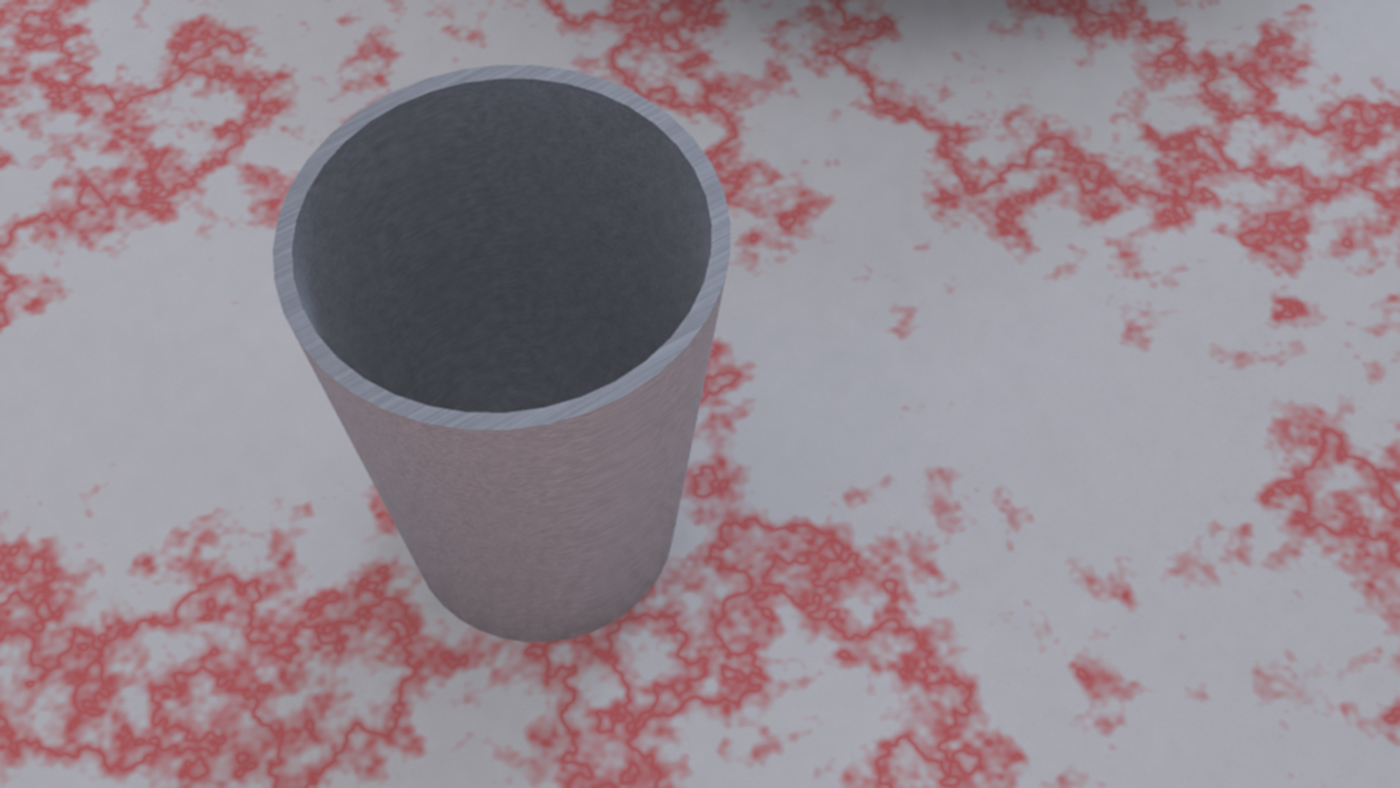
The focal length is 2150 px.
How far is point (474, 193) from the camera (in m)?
0.376
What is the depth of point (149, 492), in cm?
42.0
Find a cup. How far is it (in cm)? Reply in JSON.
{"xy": [514, 307], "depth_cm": 39.9}
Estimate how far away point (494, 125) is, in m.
0.365
